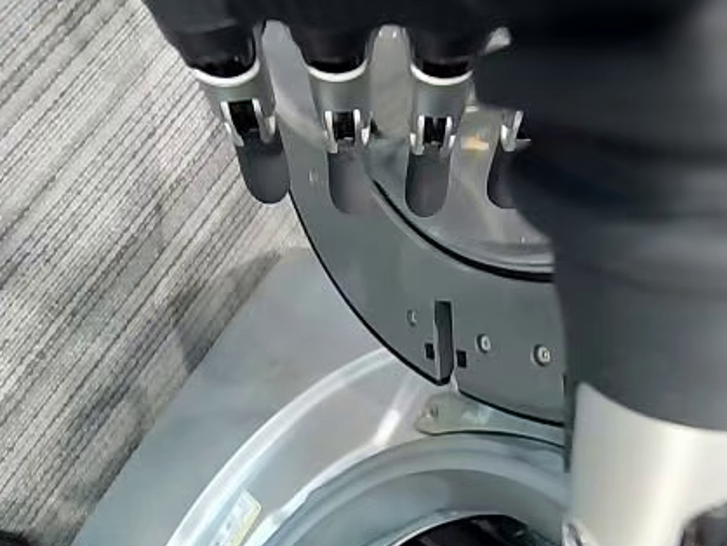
### Verify: the spot at 58,442 has smaller depth from the camera than the spot at 428,77.
no

### What margin of depth does the spot at 399,393 have over the spot at 569,454?
28.0 centimeters

### What's the camera depth reading for the spot at 428,279?
29.3 centimeters

### Compute the depth difference, the spot at 272,209 minus the spot at 193,37.
54.2 centimeters

### Give me the direct distance from the spot at 428,77 to the spot at 58,442.
55.1 centimeters

